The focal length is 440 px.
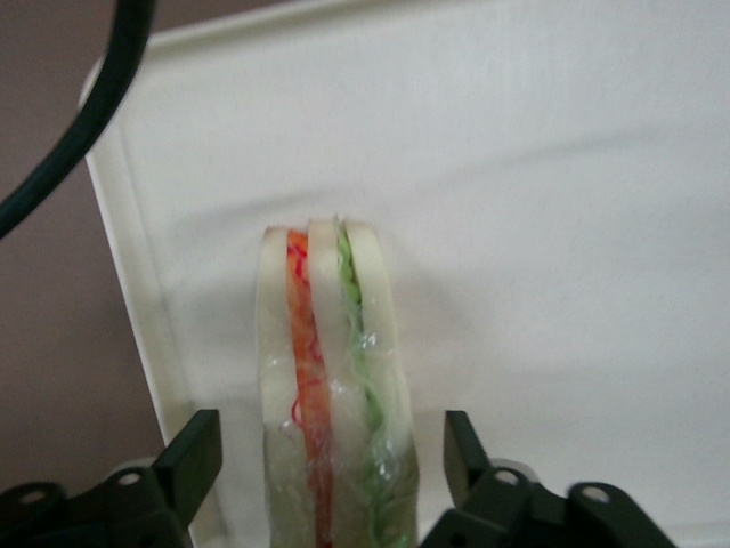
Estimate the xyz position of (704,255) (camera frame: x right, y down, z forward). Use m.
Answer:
(0.140, -0.010, 0.183)

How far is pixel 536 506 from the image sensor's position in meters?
0.103

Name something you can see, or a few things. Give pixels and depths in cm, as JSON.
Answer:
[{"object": "tray", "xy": [548, 227], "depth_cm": 18.5}, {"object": "sandwich", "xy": [331, 377], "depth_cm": 15.2}]

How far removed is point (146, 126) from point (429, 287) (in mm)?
141

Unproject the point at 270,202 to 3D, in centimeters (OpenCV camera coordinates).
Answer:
(-4.2, -3.3, 19.2)

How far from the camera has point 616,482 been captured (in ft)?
0.670

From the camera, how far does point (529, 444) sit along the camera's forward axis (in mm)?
204

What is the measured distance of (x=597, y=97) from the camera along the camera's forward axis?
0.175 meters

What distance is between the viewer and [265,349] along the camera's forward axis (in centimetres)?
15.8

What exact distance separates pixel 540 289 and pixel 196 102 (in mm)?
167

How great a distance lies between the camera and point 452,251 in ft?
0.624

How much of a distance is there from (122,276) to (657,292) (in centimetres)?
23.6

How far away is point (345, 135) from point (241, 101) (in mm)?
46

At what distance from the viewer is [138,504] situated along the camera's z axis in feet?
0.323

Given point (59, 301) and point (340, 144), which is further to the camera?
point (59, 301)

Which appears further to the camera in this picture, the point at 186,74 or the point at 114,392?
the point at 114,392

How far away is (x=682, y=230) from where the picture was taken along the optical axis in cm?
18.1

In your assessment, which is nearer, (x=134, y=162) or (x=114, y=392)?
(x=134, y=162)
